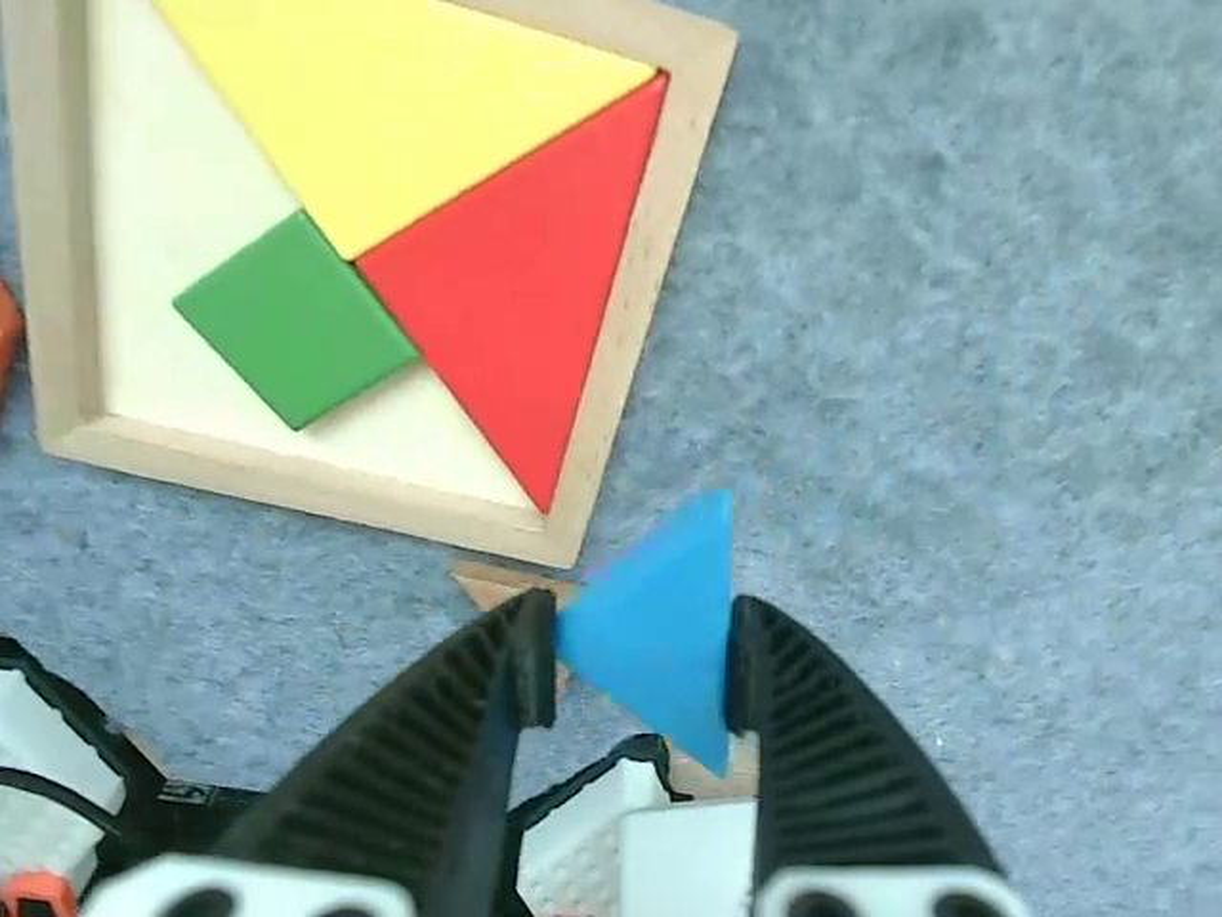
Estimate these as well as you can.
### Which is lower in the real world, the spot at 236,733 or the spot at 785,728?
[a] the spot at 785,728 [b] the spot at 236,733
b

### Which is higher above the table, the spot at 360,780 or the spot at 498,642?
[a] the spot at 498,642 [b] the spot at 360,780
b

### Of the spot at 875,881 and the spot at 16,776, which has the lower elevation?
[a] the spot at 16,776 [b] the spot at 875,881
a

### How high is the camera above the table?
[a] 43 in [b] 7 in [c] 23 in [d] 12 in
b

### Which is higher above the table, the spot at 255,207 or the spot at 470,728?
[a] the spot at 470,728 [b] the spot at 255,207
a

